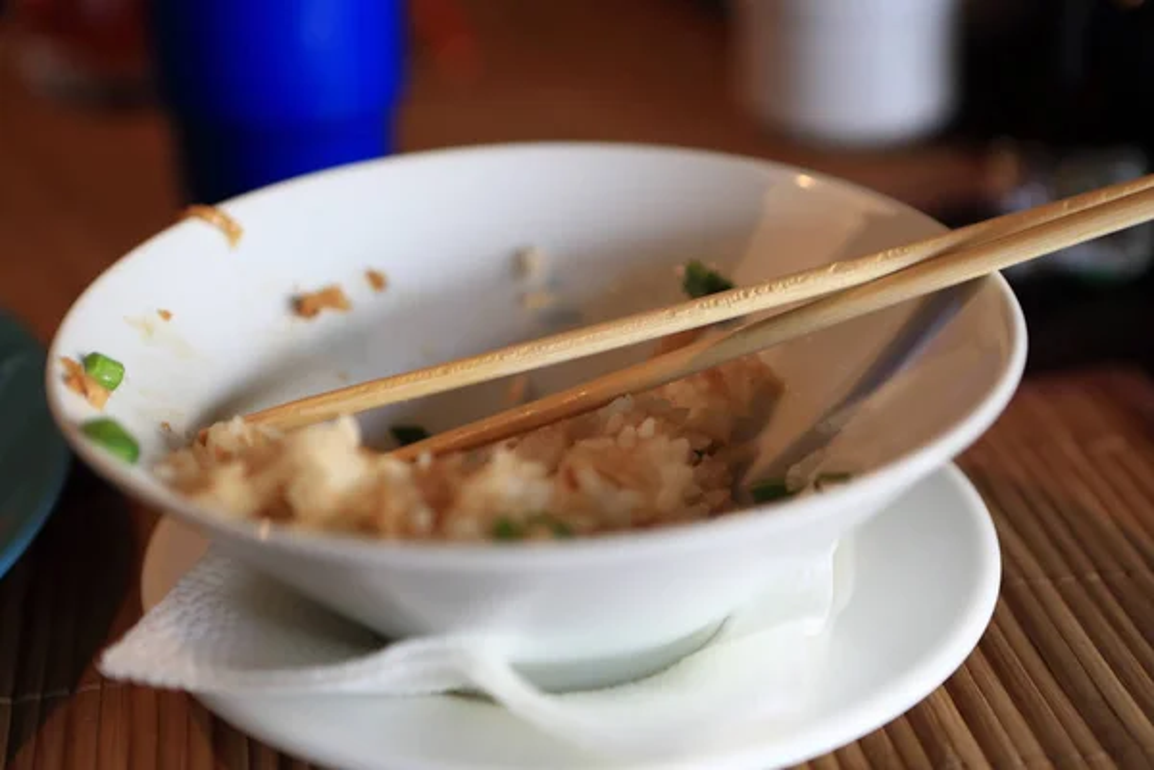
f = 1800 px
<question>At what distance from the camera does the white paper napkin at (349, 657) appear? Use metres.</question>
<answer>0.322</answer>
